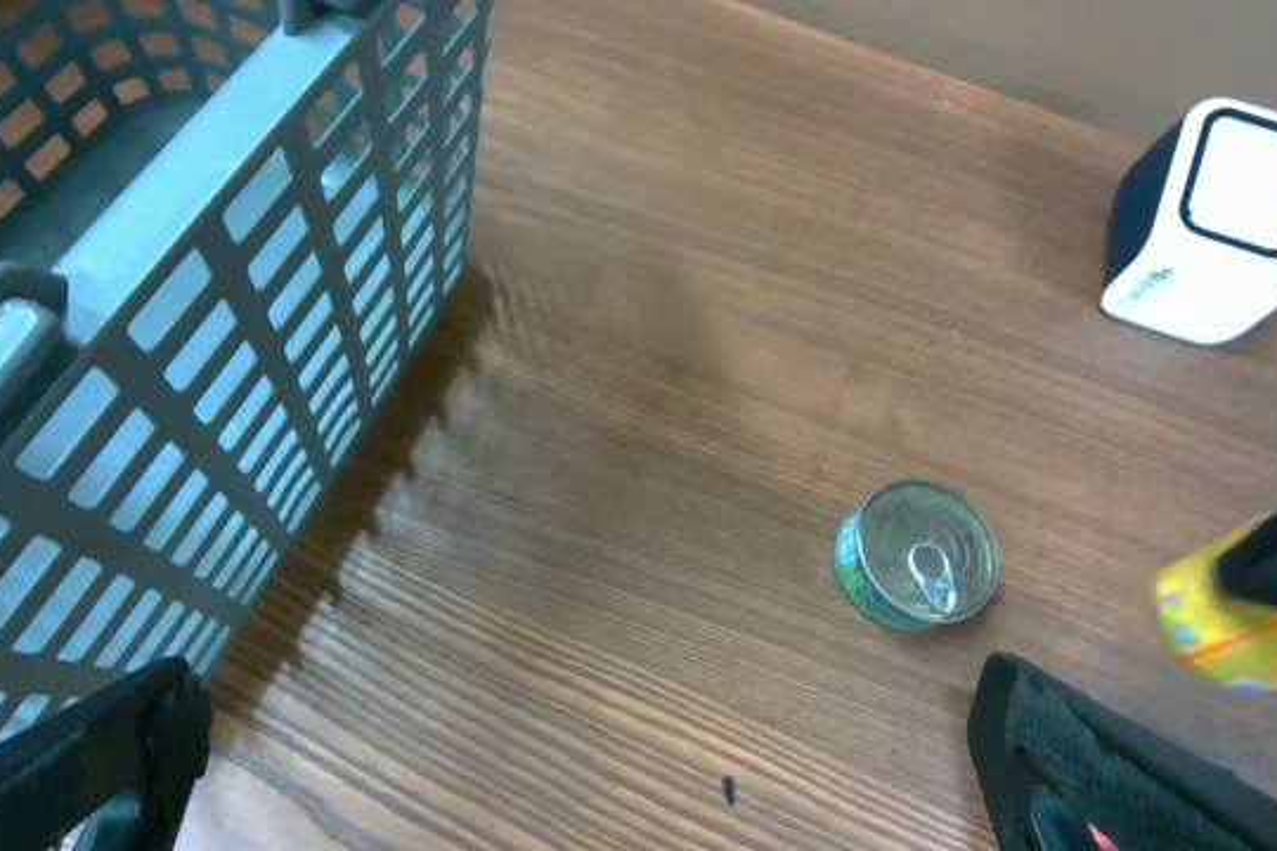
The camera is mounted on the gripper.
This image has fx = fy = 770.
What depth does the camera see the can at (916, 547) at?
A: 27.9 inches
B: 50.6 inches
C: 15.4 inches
C
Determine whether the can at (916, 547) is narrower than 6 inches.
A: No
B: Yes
B
